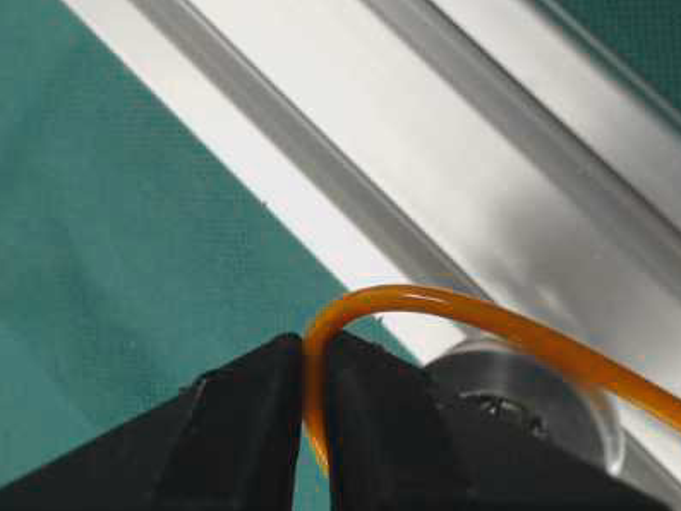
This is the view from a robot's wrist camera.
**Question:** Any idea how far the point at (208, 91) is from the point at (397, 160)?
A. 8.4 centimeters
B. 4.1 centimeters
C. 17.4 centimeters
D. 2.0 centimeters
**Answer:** B.

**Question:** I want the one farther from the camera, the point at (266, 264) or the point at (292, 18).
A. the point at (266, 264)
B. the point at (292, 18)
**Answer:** A.

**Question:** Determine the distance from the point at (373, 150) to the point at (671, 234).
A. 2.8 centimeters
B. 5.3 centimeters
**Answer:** B.

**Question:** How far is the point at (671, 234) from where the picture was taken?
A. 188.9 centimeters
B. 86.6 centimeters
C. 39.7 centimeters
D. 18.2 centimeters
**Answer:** D.

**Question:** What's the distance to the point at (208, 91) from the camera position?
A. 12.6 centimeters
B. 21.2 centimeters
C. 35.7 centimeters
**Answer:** B.

